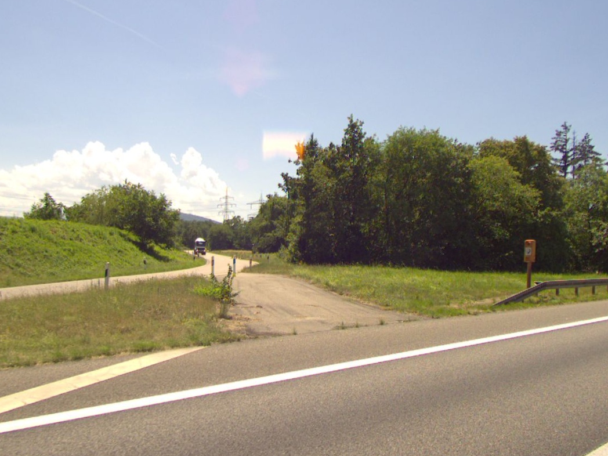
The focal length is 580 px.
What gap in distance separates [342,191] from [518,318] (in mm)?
29842

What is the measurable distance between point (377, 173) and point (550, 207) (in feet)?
41.1

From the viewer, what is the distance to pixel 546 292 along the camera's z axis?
23278 mm

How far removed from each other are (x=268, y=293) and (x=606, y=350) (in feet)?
38.0

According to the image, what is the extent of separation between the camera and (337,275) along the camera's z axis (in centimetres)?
2401

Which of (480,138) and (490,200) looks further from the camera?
(480,138)

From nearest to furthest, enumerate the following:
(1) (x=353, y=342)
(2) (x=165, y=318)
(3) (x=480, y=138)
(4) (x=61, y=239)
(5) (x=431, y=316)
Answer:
(1) (x=353, y=342) < (2) (x=165, y=318) < (5) (x=431, y=316) < (4) (x=61, y=239) < (3) (x=480, y=138)

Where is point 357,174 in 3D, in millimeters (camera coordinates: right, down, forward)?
(3743, -3659, 42729)

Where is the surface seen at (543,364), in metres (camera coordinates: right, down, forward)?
(3.39, 1.88, 8.57)

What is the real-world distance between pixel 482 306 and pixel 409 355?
9.42m

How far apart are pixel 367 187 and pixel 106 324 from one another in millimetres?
31988

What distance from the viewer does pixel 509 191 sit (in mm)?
41885

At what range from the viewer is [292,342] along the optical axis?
10.3 m

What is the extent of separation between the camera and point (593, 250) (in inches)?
1994

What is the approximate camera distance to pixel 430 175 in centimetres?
4556

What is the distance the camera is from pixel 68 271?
3143 centimetres

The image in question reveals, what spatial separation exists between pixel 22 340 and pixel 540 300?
54.4 ft

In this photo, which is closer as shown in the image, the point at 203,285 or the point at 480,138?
the point at 203,285

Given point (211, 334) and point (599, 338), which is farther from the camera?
point (599, 338)

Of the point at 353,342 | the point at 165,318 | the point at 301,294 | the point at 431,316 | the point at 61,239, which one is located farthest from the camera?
the point at 61,239

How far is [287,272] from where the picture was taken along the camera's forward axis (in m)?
31.6

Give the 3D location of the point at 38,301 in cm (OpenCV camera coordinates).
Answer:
(-645, 172, 1329)

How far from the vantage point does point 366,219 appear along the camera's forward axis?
43.9 meters
